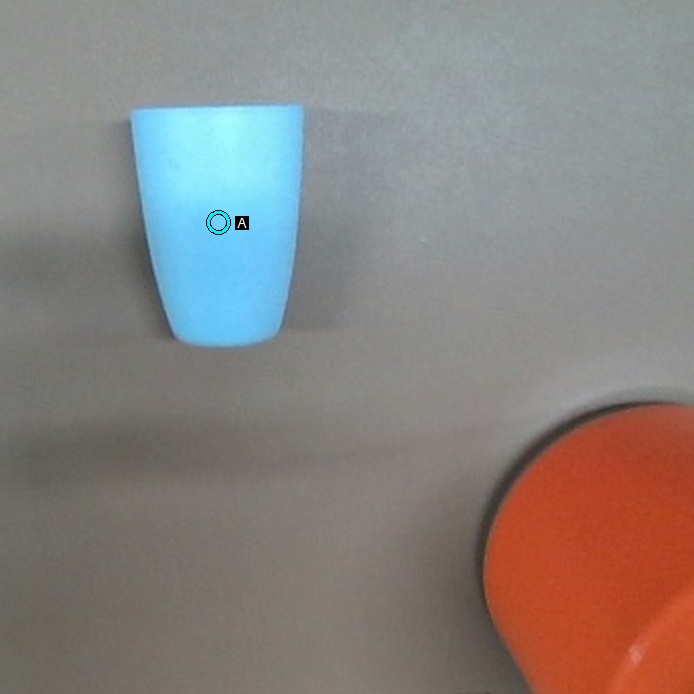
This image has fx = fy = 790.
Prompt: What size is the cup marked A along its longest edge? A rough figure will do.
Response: Roughly 11 cm.

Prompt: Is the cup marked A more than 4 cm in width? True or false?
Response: True.

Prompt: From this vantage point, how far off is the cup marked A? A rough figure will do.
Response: Roughly 34 cm.

